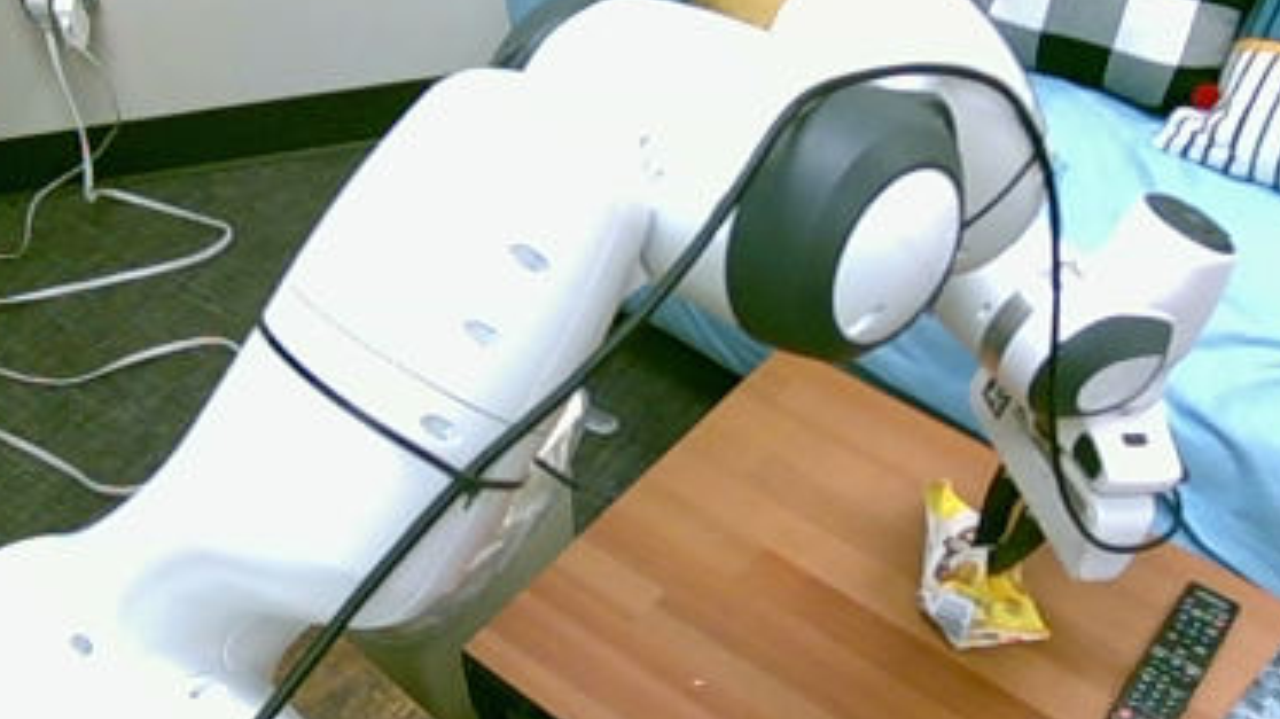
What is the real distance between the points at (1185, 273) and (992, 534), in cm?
31.2
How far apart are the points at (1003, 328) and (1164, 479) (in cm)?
17.7
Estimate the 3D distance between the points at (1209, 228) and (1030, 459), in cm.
22.8
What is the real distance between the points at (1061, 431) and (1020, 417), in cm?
8.4
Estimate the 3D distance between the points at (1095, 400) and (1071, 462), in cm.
11.0
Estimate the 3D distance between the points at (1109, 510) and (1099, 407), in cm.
10.3
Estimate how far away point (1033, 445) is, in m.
1.000
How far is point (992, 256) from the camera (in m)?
0.640
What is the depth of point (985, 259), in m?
0.641
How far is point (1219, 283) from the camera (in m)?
0.856
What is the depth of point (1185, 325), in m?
0.868
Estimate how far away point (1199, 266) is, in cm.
83.8
